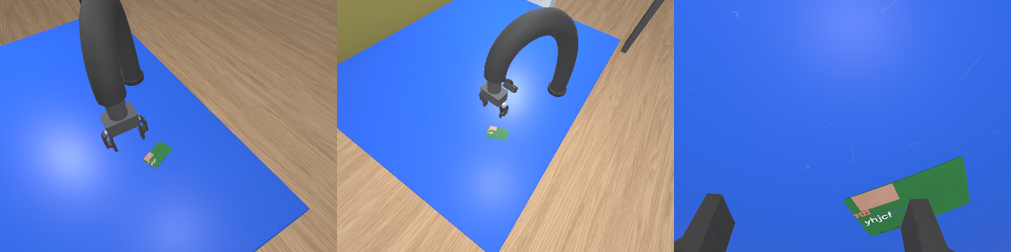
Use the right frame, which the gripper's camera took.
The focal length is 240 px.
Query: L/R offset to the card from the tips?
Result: 5.0cm right
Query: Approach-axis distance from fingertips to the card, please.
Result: 4.8cm
